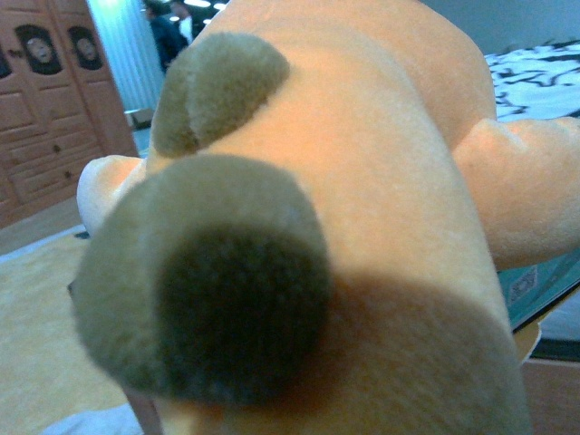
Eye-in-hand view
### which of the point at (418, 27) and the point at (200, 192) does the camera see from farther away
The point at (418, 27)

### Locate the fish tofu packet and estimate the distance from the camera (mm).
Can't see any fish tofu packet

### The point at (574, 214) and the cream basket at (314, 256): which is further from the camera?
Not in this picture

